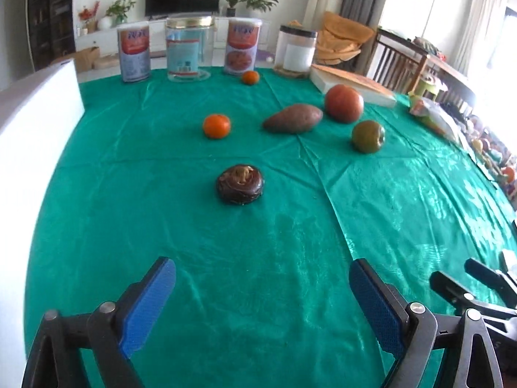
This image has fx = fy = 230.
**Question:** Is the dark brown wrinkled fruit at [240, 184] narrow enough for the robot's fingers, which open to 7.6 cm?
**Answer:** Yes

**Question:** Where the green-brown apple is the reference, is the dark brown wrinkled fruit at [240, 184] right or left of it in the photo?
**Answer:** Left

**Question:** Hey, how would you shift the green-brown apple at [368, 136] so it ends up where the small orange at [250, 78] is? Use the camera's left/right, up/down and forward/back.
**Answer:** Left by 16.2 cm, up by 13.5 cm, forward by 10.3 cm

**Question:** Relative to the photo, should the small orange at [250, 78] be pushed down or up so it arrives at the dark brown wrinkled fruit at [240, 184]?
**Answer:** Down

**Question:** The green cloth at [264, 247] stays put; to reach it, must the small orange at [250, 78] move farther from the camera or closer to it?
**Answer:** Closer

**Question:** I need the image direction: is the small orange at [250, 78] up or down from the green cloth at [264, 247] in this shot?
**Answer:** Up

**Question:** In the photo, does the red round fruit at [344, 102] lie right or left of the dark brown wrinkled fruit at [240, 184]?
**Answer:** Right

